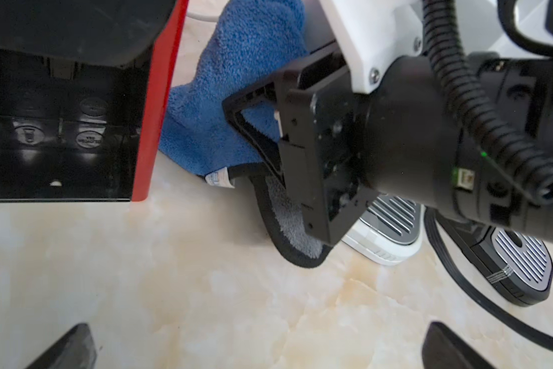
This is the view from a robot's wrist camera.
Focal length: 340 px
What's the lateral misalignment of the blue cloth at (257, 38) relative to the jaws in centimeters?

left: 0.2 cm

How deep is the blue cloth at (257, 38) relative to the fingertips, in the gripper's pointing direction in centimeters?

roughly 11.8 cm

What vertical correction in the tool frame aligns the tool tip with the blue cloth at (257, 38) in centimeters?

up: 5.9 cm

